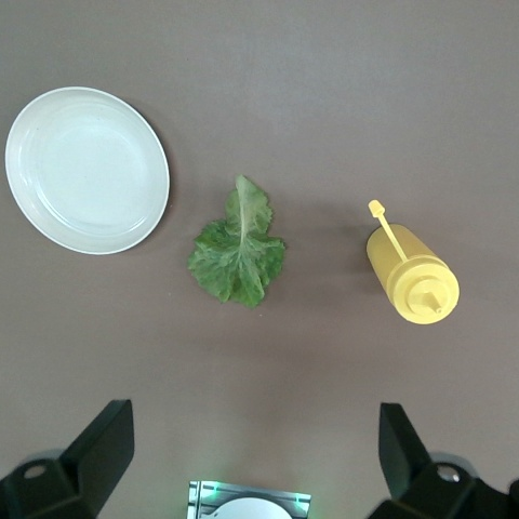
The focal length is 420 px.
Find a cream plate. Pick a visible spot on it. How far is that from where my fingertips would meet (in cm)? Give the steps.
Where the fingertips would meet: at (260, 413), depth ≈ 16.4 cm
Cream plate: at (87, 169), depth ≈ 51.9 cm
Ahead = object depth - fingertip depth = 51.9 - 16.4 = 35.5 cm
Right of the fingertips ≈ -24.0 cm
Down from the fingertips ≈ -17.5 cm
Straight-line distance = sqrt(ahead^2 + right^2 + down^2) = sqrt(35.5^2 + (-24.0)^2 + (-17.5)^2) = 46.3 cm
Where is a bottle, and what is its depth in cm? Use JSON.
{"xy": [412, 277], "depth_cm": 38.3}
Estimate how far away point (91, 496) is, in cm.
11.8
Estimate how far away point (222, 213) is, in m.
0.538
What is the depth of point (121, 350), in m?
0.601
